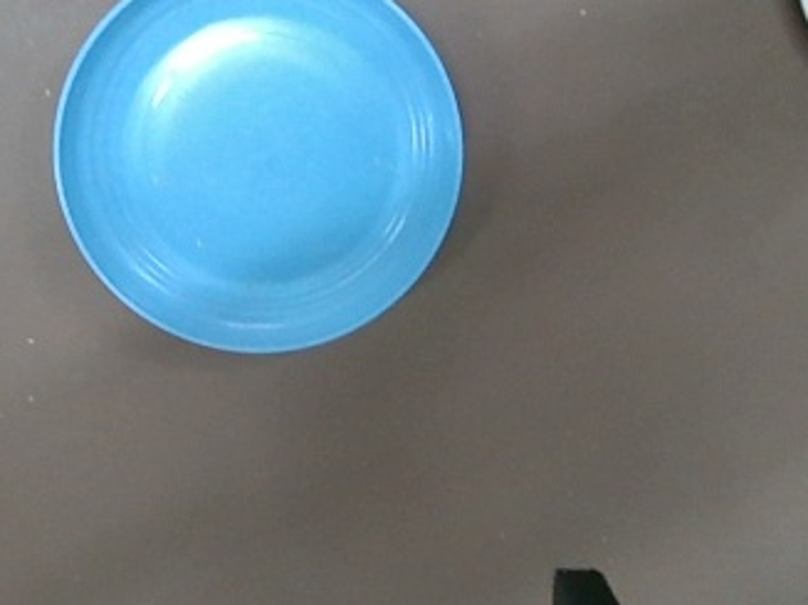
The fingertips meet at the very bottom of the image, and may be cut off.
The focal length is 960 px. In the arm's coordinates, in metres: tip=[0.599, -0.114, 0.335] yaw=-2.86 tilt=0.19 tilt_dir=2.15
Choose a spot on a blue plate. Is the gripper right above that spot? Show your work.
Blue plate: at (263, 132)
Going straight down, the gripper lands at: (274, 173)
Offset right in the image ≈ -0.004 m
Offset up in the image ≈ 0.021 m
Image right, in the arm's axes = (cos(yaw), sin(yaw)) = (cos(-2.86), sin(-2.86)) = (-0.961, -0.278)
Image up, in the arm's axes = (-sin(yaw), cos(yaw)) = (0.278, -0.961)
Move = offset right × image right + offset up × image up = -0.004 × (-0.961, -0.278) + 0.021 × (0.278, -0.961) = (0.010, -0.019) m
Goal = tip + move = (0.599, -0.114) + (0.010, -0.019) = (0.609, -0.133) m
Distance to move = √(0.010² + (-0.019)²) = 0.021 m
Lined up (within 0.02 m)? 0.021 ≥ 0.02, so no
